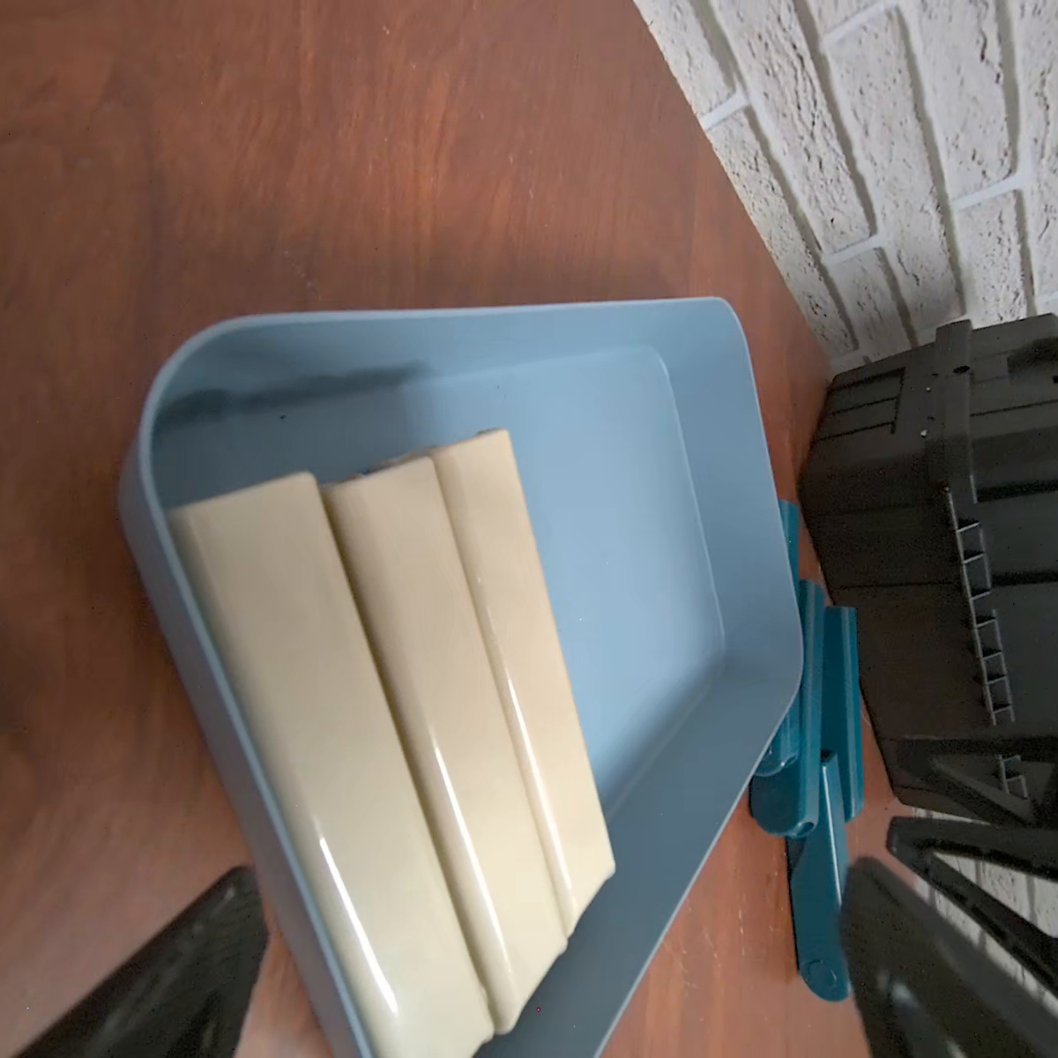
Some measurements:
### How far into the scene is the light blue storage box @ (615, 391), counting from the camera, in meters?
About 0.268 m from the camera.

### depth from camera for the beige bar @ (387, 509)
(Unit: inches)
I'd estimate 4.9 in.

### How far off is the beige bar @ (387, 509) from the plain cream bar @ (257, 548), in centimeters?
About 2.8 cm, straight-line.

